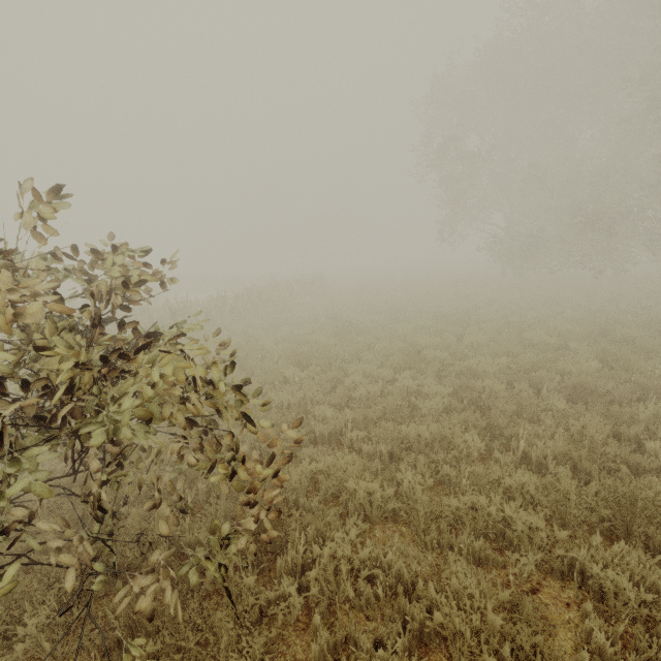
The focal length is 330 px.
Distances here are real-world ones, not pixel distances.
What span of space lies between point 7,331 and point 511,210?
2742 cm

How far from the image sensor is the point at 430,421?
5.44m

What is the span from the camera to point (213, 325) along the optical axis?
1491 cm

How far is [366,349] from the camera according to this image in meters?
11.4

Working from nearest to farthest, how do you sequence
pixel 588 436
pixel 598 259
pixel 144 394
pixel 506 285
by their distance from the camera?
pixel 144 394, pixel 588 436, pixel 598 259, pixel 506 285

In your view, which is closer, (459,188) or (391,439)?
(391,439)

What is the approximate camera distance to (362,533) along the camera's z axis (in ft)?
13.0

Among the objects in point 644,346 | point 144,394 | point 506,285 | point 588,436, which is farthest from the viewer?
point 506,285

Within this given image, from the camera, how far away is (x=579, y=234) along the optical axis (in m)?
18.2

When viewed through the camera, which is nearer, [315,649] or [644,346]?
[315,649]

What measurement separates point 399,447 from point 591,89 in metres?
24.2

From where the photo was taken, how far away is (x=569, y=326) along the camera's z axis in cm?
1082

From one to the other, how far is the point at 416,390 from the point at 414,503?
3481 millimetres

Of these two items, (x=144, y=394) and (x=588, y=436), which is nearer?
(x=144, y=394)

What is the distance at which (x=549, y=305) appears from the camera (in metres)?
14.7

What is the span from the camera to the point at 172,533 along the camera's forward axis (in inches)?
152

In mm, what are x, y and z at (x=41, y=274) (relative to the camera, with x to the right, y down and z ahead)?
(-2465, -481, 2822)

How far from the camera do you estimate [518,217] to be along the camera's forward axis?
24094mm

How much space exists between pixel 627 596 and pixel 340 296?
21271 mm

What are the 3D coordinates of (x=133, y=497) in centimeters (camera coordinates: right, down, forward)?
(-278, 235, 466)
